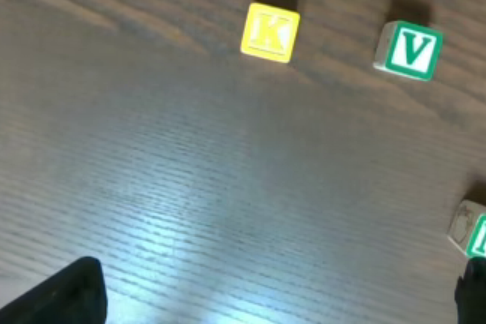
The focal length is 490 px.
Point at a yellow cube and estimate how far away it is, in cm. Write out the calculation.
Position in the image: (272, 23)
Edge pixels: (244, 26), (294, 39)
Size in pixels = √((294 − 244)² + (39 − 26)²) = 52 px
Real size ≈ 3.0 cm
Depth = focal length × real size ÷ size in pixels = 490 × 3.0 ÷ 52 = 28.3 cm
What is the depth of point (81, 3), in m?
0.31
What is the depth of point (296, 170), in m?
0.33
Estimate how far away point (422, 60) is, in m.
0.29
